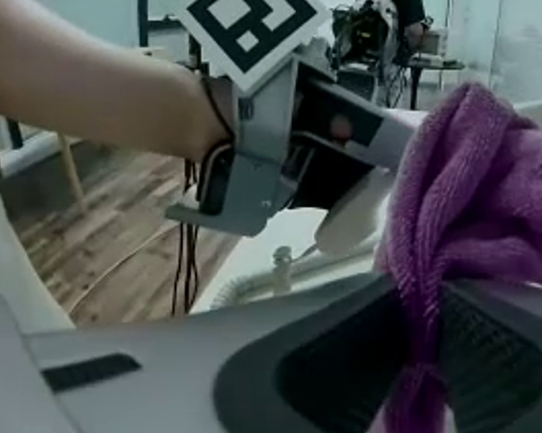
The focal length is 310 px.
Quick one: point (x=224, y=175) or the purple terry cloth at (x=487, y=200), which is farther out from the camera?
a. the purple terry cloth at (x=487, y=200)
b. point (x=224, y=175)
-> b.
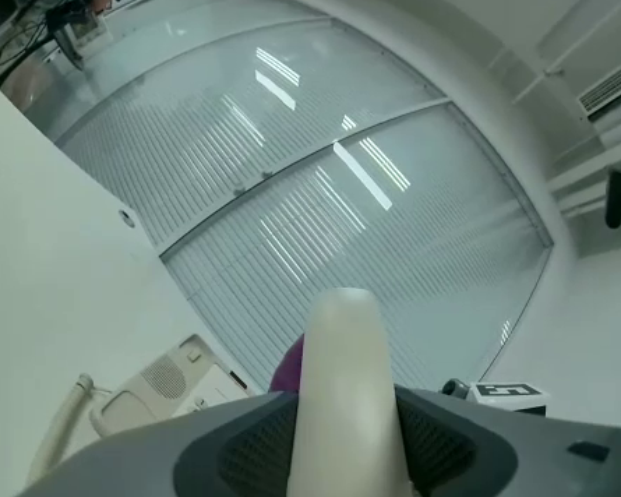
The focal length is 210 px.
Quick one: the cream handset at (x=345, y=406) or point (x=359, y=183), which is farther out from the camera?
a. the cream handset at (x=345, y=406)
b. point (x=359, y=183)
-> b.
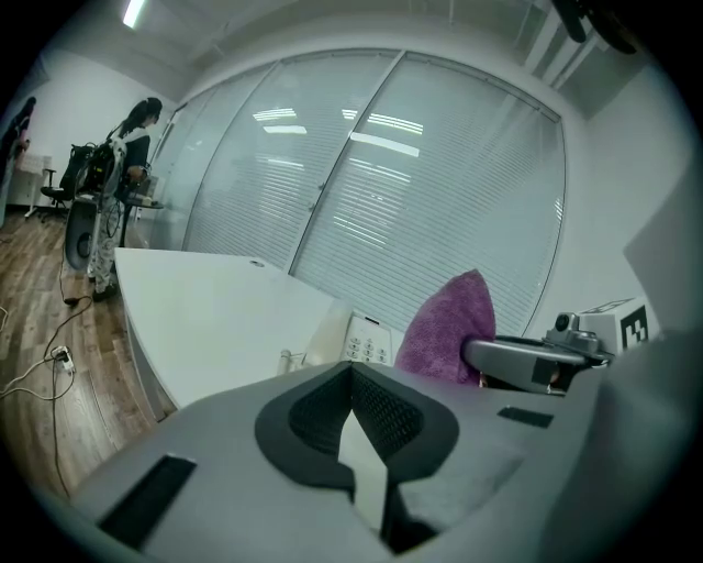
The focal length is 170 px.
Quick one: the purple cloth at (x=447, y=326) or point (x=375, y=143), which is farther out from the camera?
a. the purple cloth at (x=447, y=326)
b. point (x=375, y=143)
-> b.
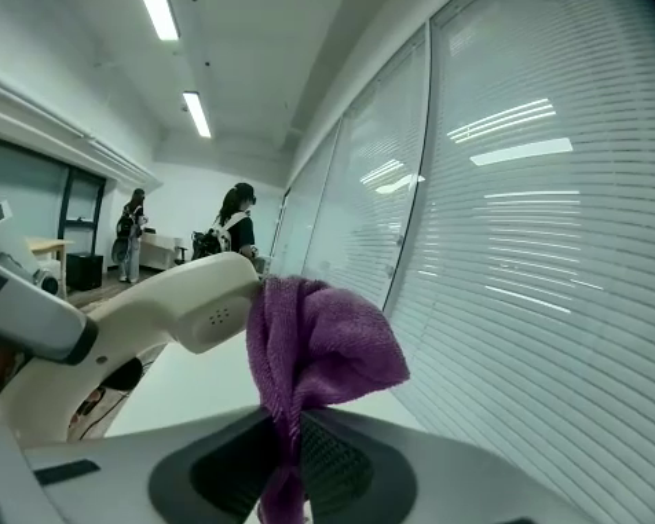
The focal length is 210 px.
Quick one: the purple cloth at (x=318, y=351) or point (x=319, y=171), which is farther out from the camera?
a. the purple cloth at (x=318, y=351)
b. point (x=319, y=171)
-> b.
